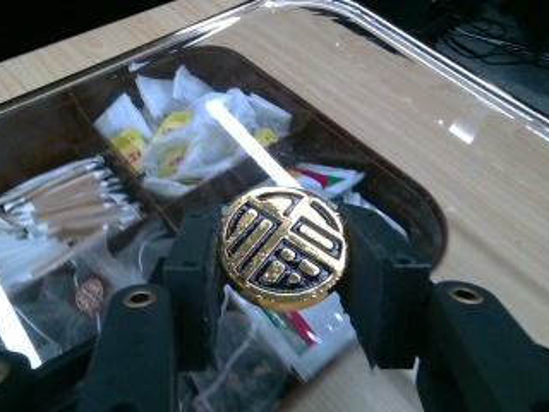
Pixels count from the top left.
(1) Is it the knob near (x=282, y=249) or the point at (x=206, y=311) that's closer to the camera?
Solution: the point at (x=206, y=311)
(2) Depth of the lid near (x=486, y=155) from the viewer, in mm? No need to be exact.
Solution: about 333 mm
(3) what depth is the point at (x=60, y=299) at
Measure in mm. No need to be exact.
Solution: about 182 mm
(4) Give me the range from the camera to the point at (x=67, y=263). Measure in mm. No need to be exact.
Solution: about 192 mm
(5) I want to know how far the lid near (x=486, y=155) is from the knob near (x=282, y=249). Measure in mm. No need to be exact.
Solution: about 305 mm
(6) I want to know how far the point at (x=59, y=242) is from the camera. Measure in mm. No need to be exact.
Solution: about 199 mm
